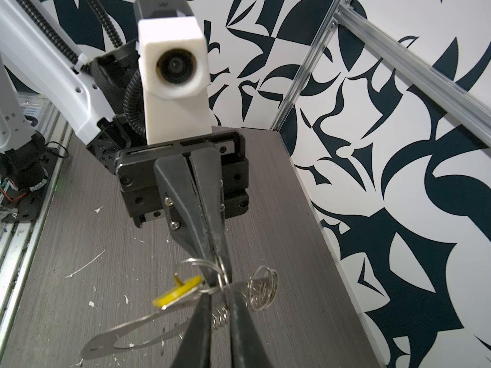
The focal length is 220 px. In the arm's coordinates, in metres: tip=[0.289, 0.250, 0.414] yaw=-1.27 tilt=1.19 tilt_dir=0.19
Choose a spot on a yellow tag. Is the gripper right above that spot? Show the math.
Yellow tag: at (180, 290)
Spot straight below the gripper: (160, 359)
Offset right in the image ≈ -0.015 m, ignoring height (the point only appears right of the landing spot because of the viewpoint)
Offset up in the image ≈ 0.010 m
Image right, in the arm's axes = (cos(yaw), sin(yaw)) = (cos(-1.27), sin(-1.27)) = (0.296, -0.955)
Image up, in the arm's axes = (-sin(yaw), cos(yaw)) = (0.955, 0.296)
Move = offset right · image right + offset up · image up = -0.015 · (0.296, -0.955) + 0.010 · (0.955, 0.296) = (0.005, 0.017) m
New position = tip + move = (0.289, 0.250) + (0.005, 0.017) = (0.294, 0.267) m
Length of the move = √(0.005² + 0.017²) = 0.018 m
Lined up (within 0.02 m)? 0.018 < 0.02, so yes
